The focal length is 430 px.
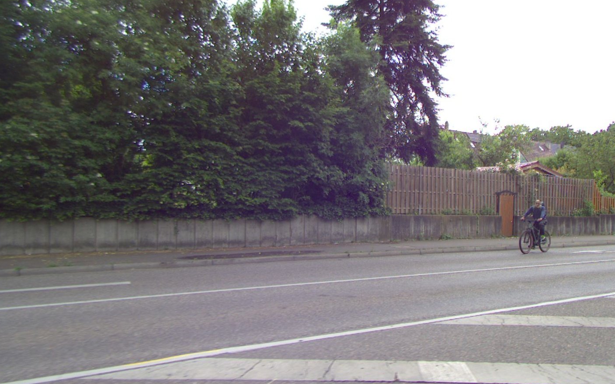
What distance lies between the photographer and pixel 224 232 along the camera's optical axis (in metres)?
13.3

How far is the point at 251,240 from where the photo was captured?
13.5 metres

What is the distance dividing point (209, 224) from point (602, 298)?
33.2ft

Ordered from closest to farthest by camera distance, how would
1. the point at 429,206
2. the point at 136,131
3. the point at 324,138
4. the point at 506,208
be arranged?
the point at 136,131
the point at 324,138
the point at 429,206
the point at 506,208

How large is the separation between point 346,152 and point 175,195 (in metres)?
5.56

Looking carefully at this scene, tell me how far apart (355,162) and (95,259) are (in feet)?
27.5

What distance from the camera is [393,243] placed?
13339 mm

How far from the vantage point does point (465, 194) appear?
17597mm

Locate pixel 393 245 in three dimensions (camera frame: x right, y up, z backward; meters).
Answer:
(2.58, -1.55, -12.70)

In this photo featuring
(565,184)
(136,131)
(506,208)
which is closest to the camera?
(136,131)

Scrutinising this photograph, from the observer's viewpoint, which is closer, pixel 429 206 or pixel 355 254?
pixel 355 254

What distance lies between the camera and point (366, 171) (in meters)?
15.0

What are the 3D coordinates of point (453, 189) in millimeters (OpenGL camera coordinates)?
(6047, 103, -17318)

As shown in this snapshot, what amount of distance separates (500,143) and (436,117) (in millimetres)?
11171

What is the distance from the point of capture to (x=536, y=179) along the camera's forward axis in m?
19.4

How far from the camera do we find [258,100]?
545 inches

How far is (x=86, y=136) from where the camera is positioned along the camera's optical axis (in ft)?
37.0

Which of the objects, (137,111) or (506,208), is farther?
(506,208)

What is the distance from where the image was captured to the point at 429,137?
1713 cm

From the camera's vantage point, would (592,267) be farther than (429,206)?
No

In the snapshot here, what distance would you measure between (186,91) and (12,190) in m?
4.61

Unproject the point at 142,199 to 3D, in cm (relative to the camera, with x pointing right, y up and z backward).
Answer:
(-439, -22, -1209)

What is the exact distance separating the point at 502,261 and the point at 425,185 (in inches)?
256
